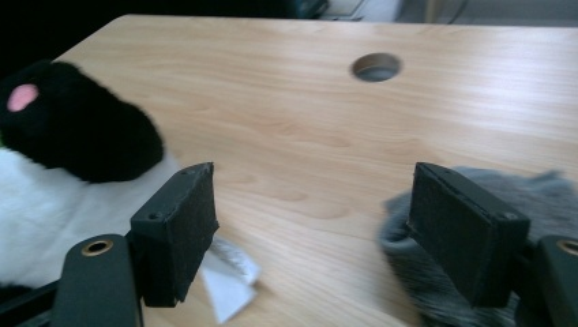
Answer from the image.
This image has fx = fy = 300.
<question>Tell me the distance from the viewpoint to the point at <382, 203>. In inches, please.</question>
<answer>8.0 in or so.</answer>
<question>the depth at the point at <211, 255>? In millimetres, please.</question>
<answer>Close to 208 mm.</answer>
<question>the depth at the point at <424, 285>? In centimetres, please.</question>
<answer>It's 14.5 cm away.</answer>
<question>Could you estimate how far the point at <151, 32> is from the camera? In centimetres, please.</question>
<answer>Approximately 50.0 cm.</answer>
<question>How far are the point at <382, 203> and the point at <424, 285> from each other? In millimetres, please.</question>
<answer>66 mm or so.</answer>
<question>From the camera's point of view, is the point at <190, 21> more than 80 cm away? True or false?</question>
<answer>False</answer>
